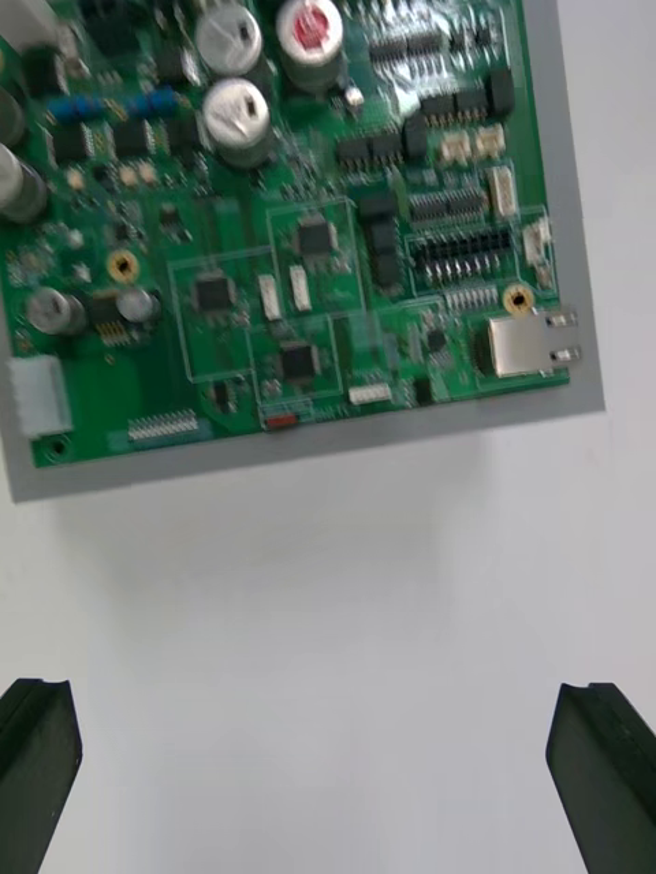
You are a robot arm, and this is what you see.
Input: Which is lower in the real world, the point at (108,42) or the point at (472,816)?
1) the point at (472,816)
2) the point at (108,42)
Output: 1
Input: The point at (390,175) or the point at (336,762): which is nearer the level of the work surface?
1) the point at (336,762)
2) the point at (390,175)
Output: 1
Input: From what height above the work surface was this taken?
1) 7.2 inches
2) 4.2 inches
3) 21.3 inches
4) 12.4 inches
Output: 4
